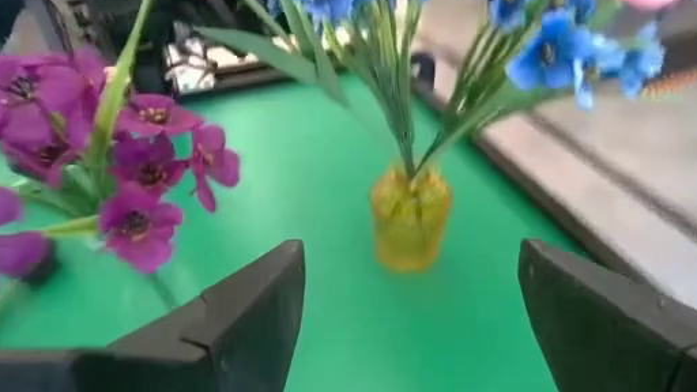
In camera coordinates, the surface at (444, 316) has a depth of 15 in.
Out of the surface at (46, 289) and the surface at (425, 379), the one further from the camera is the surface at (46, 289).
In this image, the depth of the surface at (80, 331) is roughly 15 in.
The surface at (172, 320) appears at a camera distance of 3 in.
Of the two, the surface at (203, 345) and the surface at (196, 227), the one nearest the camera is the surface at (203, 345).
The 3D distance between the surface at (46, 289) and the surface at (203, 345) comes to 17 in.
